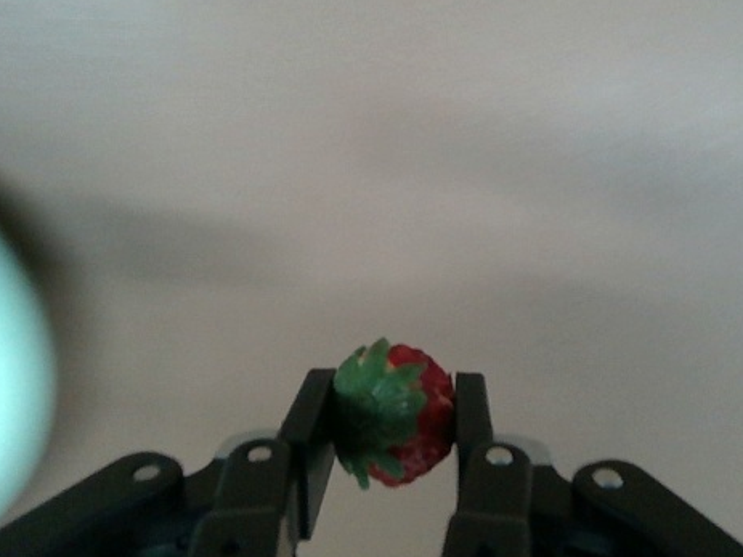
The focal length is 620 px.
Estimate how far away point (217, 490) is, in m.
0.107
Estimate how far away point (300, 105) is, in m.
0.263
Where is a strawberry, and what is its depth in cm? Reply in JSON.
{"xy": [393, 395], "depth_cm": 13.6}
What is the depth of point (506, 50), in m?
0.269
